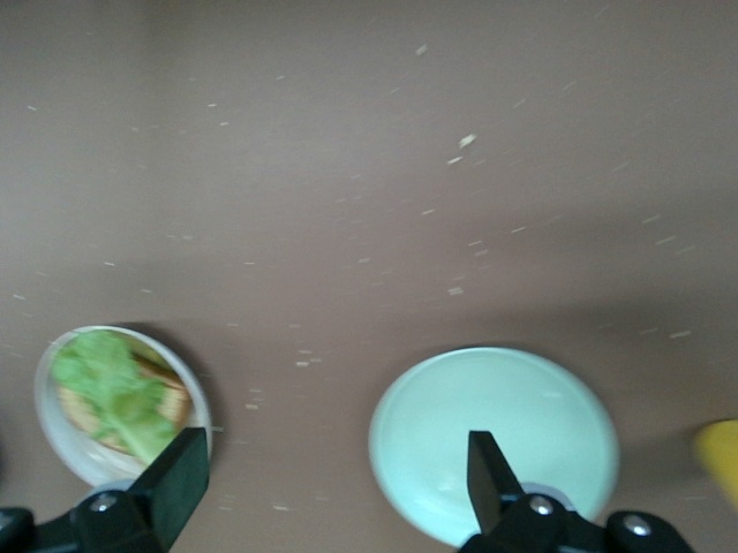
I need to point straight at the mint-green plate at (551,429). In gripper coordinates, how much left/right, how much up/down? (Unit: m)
right 0.169m; down 0.096m

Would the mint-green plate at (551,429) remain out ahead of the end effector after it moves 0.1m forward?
yes

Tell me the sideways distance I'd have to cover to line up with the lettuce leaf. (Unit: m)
left 0.267m

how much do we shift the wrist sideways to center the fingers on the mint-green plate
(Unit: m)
right 0.169m

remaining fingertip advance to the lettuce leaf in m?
0.284m

